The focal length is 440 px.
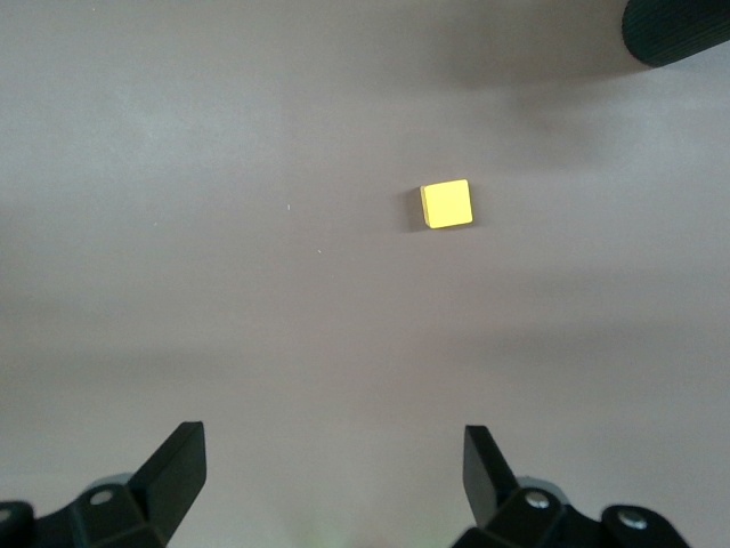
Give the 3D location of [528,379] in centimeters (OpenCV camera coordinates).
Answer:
(21.9, 14.1, 60.0)

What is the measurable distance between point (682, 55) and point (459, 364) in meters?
0.442

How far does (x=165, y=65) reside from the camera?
526 millimetres

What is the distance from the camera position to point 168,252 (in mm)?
571

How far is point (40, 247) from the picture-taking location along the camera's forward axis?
1.874 ft

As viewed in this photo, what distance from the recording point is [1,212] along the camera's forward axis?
0.563m

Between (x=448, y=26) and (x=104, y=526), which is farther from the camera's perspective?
(x=448, y=26)

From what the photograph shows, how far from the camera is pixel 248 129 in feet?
1.770

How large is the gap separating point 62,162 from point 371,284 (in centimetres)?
41.9

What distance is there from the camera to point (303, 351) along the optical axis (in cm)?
59.5

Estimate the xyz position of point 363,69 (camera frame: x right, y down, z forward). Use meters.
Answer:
(-0.005, -0.246, 0.524)

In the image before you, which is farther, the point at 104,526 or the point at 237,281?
the point at 237,281

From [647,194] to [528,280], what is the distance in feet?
0.589

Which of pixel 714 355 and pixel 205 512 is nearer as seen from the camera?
pixel 714 355

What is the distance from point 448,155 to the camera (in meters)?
0.543

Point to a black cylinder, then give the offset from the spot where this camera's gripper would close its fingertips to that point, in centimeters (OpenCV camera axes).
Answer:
(679, 29), offset (32.0, -30.4, 27.0)

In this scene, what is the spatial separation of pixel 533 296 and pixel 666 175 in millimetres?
220

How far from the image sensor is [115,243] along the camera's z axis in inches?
22.41
